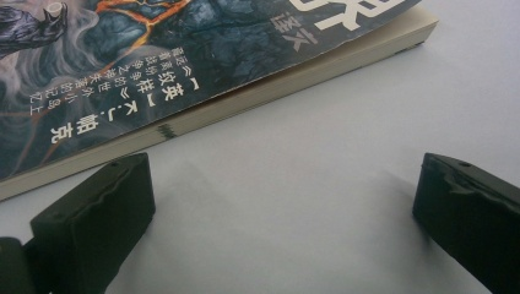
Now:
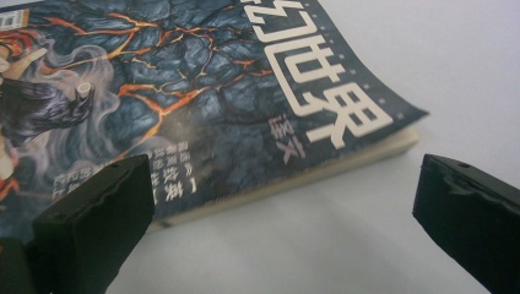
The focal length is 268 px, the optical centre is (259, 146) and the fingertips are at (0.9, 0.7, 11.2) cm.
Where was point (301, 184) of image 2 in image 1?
[313, 83]
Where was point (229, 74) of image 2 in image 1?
out of view
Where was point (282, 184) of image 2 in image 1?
[295, 75]
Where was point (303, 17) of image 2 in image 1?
out of view
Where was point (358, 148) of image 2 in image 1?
[376, 26]
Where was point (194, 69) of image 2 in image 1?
out of view
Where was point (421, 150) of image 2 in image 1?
[439, 41]
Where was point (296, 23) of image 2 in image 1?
out of view
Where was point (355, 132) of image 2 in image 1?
[369, 15]
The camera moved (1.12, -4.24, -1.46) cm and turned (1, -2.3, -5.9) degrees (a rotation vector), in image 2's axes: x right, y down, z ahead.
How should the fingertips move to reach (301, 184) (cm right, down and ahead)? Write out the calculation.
Match in image 1: (313, 83)
Lens distortion: small
With the camera's turn undone = (313, 83) rotated by (-1, 2.3, 5.9) degrees = (330, 94)
Disparity in y = 94 - 184 = -90 px
Pixels from centre = 94 - 146 = -52 px
Depth = (focal length · move down - pixels from centre · move ahead) / disparity = (268 · (-4.24) - (-52) · (-1.46)) / (-90) = (-1136.32 - 75.92) / (-90) = -1212.24 / (-90) = 13.5 cm
Right of the camera = (x - centre x) · depth / focal length = (301 - 259) · 13.5 / 268 = 2.1 cm
Down from the camera = (y - centre y) · depth / focal length = (184 - 146) · 13.5 / 268 = 1.9 cm
From the fingertips = (right, down, depth) - fingertips = (2.1, 1.9, 13.5) - (0.9, 0.7, 11.2) = (1.2, 1.2, 2.3) cm
Between the fingers? no
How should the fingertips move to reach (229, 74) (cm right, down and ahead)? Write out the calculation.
Match in image 1: out of view, so can't triangulate
Depth by eye ≈ 15.4 cm
Right of the camera = (x - centre x) · depth / focal length = (229 - 259) · 15.4 / 268 = -1.7 cm
Down from the camera = (y - centre y) · depth / focal length = (74 - 146) · 15.4 / 268 = -4.1 cm
From the fingertips = (right, down, depth) - fingertips = (-1.7, -4.1, 15.4) - (0.9, 0.7, 11.2) = (-2.6, -4.8, 4.2) cm
Between the fingers? no
